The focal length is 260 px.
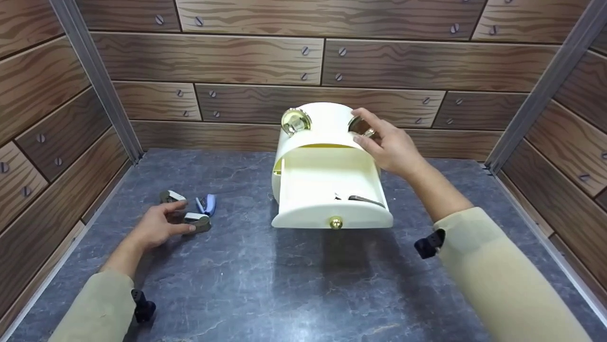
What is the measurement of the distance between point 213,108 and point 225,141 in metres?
0.122

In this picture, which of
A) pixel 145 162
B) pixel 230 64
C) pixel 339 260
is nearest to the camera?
pixel 339 260

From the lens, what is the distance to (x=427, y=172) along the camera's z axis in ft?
1.380

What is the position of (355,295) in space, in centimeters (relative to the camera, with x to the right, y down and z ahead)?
(12.6, 26.2, 52.1)

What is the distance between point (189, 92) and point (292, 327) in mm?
642

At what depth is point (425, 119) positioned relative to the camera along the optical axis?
2.555 ft

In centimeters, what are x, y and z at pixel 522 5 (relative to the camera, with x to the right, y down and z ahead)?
(51.7, -36.3, 58.4)

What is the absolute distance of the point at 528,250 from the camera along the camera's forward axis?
61.0 centimetres

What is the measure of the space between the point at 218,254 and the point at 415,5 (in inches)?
28.54

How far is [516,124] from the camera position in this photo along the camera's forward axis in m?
0.765

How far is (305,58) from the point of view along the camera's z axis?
26.27 inches

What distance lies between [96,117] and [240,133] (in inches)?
15.41

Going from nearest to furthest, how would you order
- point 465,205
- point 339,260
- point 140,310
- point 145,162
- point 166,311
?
point 465,205 → point 140,310 → point 166,311 → point 339,260 → point 145,162

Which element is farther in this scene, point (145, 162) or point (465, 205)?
point (145, 162)

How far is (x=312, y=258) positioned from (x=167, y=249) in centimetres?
33.2

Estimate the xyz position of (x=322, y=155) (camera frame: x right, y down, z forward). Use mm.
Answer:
(63, -22, 570)

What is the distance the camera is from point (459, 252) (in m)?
0.357

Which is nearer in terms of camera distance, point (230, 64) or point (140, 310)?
point (140, 310)

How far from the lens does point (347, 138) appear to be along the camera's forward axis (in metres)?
0.506

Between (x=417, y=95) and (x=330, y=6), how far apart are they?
34.6 cm

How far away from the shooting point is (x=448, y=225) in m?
0.374

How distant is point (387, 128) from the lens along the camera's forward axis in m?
0.470
